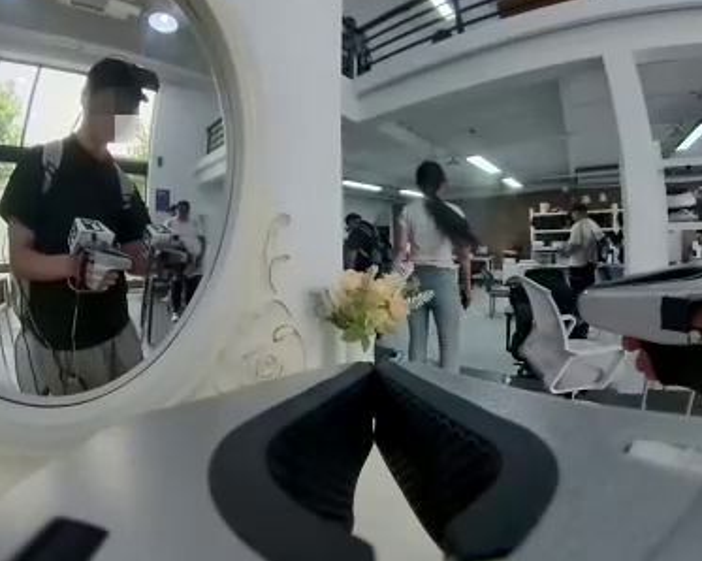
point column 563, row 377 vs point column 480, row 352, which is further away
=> point column 480, row 352
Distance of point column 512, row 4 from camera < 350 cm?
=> yes
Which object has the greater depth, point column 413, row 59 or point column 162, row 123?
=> point column 413, row 59
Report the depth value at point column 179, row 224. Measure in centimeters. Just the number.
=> 33.2
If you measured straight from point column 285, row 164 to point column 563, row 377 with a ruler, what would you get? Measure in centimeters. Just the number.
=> 151.4
